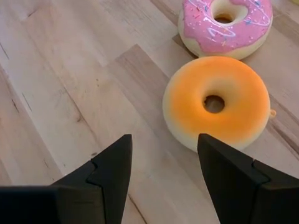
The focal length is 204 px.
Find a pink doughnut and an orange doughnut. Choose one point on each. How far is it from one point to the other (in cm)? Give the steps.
Pink doughnut: pixel (225, 25), depth ≈ 17.5 cm
Orange doughnut: pixel (217, 109), depth ≈ 17.2 cm
Difference across the image ≈ 7.3 cm
Depth difference = 17.5 − 17.2 = 0.3 cm
Distance = √(difference across the image² + depth difference²) = √(7.3² + 0.3²) = 7.3 cm
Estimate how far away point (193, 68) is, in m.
0.17
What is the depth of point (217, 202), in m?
0.09
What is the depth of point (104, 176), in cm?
6.3
